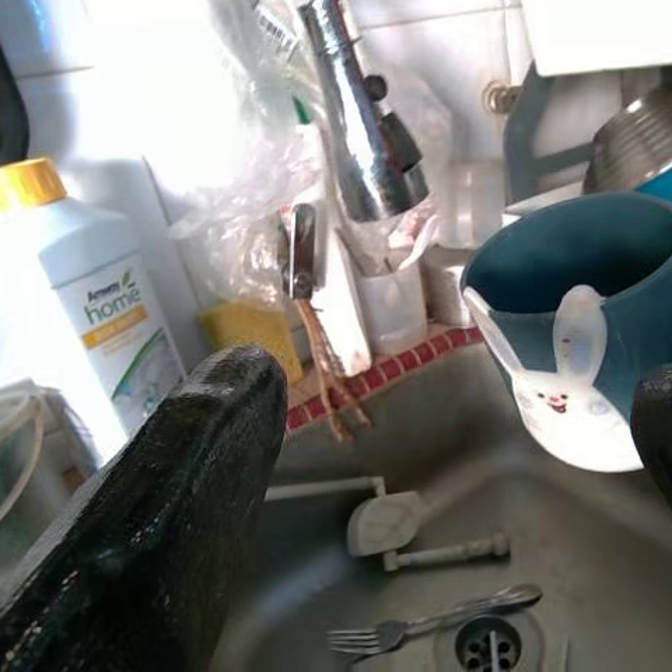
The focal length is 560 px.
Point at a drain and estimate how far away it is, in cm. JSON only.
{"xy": [486, 633], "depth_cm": 44.4}
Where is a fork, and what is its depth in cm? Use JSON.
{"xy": [377, 640], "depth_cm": 44.7}
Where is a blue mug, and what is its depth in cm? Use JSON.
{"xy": [578, 293], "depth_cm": 18.0}
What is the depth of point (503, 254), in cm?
24.5
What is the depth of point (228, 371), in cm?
8.4
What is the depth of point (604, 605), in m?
0.449
